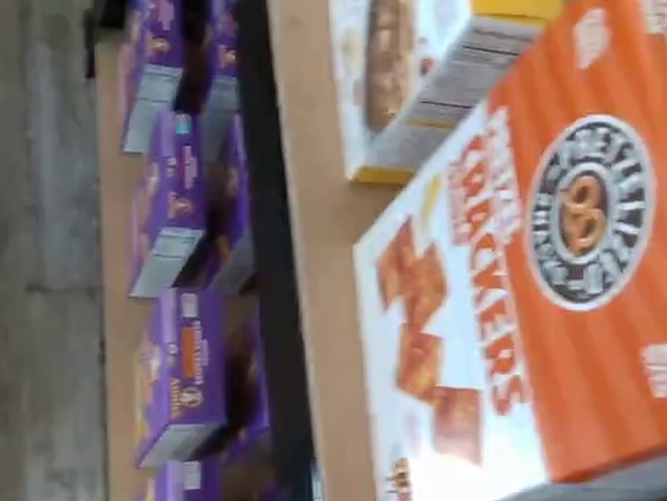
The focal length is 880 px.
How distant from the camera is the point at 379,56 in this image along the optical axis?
41.2 centimetres

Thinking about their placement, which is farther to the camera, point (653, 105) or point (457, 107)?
point (457, 107)

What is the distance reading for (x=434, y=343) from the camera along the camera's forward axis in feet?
1.103

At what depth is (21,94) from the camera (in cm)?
122.0

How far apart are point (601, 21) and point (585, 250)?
0.218ft

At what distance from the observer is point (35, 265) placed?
112.5 centimetres

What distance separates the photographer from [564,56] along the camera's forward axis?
0.895ft

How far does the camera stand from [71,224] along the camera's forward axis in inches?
45.84

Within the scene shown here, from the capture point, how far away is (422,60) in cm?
37.0

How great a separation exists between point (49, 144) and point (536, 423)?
1048 millimetres

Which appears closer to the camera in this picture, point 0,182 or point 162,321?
point 162,321

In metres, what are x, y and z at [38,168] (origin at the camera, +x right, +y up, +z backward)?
(-0.384, 0.107, -1.182)

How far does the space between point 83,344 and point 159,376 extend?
27.6 cm

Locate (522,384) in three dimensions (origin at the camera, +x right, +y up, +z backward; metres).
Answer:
(0.060, -0.042, -0.278)

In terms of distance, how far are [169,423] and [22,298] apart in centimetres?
37.0

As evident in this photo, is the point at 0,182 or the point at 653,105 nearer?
the point at 653,105

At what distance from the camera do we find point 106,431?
1.015m

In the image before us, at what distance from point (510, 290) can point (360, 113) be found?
17.0 centimetres

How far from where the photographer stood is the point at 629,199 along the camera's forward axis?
238 mm

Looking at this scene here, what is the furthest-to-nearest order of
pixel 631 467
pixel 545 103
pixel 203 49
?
pixel 203 49 > pixel 545 103 > pixel 631 467

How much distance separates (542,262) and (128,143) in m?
0.913

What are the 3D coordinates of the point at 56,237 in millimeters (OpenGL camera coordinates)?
(-353, 16, -1150)

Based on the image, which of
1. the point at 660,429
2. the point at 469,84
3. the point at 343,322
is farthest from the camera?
the point at 343,322
